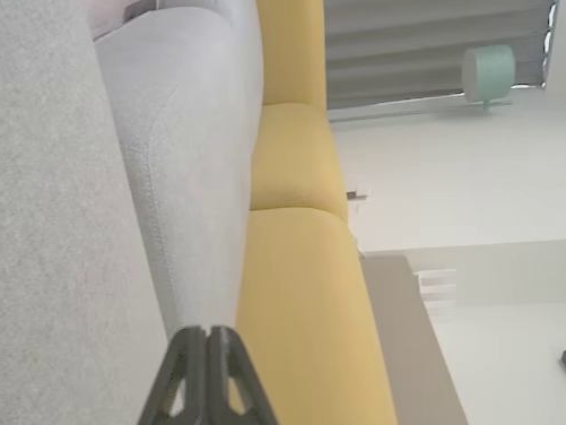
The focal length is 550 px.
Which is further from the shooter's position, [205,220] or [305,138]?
[305,138]

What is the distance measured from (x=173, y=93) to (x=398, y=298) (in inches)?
50.26

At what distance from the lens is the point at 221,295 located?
922 mm

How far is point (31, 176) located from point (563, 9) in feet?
13.415

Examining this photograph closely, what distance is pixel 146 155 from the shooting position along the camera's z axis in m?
0.657

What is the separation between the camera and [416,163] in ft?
9.640

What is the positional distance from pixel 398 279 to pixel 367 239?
0.320 metres

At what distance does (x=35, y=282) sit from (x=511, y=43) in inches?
159.23

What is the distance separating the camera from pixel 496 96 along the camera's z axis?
343.5 centimetres

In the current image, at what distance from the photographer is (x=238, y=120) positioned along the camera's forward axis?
141.8cm

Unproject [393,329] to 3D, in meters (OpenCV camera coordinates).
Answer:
(0.338, 0.361, 1.729)

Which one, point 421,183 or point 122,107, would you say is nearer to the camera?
point 122,107

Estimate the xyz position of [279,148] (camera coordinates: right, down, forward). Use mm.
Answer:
(-20, -249, 2278)

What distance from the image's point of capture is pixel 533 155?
2.919m

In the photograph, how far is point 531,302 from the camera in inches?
89.12

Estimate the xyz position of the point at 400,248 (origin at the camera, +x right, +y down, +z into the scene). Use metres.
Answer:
(0.439, 0.141, 2.184)

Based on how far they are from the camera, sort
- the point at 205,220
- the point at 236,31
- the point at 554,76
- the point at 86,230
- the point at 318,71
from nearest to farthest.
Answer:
the point at 86,230 < the point at 205,220 < the point at 236,31 < the point at 318,71 < the point at 554,76

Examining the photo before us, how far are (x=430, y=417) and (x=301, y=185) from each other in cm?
87.1

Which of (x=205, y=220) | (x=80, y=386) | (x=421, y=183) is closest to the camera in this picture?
(x=80, y=386)

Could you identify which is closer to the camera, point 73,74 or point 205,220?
point 73,74

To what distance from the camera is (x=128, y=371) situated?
0.342 meters

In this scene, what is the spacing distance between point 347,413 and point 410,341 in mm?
719

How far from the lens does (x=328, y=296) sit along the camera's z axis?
135.8 centimetres
